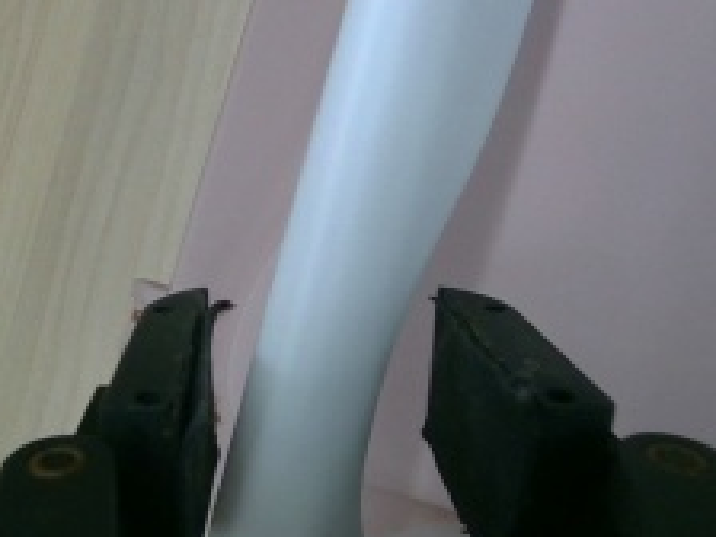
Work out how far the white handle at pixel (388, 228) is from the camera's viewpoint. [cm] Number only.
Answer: 7.5
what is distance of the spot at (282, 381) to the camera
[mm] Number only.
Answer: 76
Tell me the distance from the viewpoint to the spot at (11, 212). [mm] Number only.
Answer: 297
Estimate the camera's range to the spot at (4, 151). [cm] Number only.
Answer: 29.8
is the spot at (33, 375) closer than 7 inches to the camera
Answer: No
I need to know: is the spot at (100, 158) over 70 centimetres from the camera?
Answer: No
